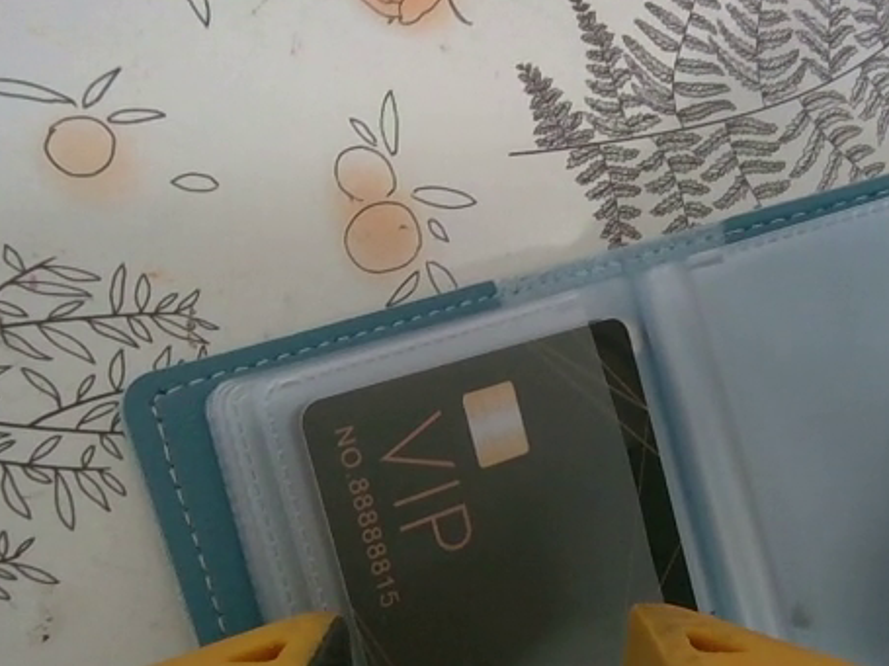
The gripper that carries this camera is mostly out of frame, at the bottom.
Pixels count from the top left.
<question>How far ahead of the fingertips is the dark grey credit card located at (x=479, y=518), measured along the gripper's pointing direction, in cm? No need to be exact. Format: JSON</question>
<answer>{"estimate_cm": 2}</answer>
